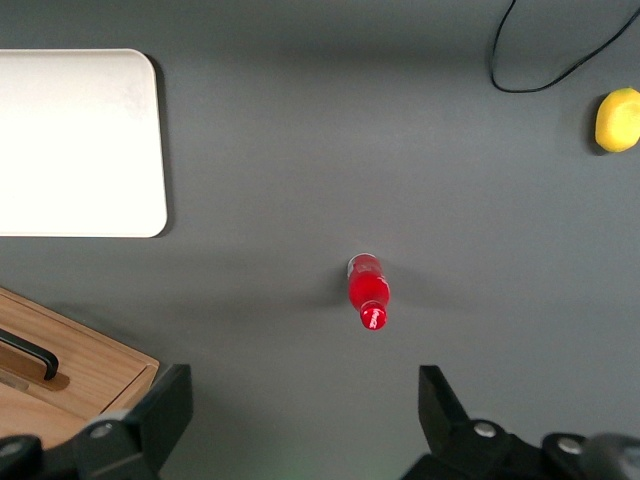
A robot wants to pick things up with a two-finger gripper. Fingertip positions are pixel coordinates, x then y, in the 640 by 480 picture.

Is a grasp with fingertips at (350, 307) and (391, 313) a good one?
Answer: Yes

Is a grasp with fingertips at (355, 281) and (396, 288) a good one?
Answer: No

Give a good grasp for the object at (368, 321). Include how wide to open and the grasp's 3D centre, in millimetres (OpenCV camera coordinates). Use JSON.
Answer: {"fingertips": [[350, 306], [392, 308]], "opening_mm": 48, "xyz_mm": [54, 77, 441]}

